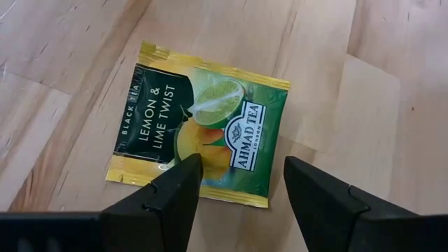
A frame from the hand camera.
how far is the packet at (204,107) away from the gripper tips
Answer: ~3.5 cm
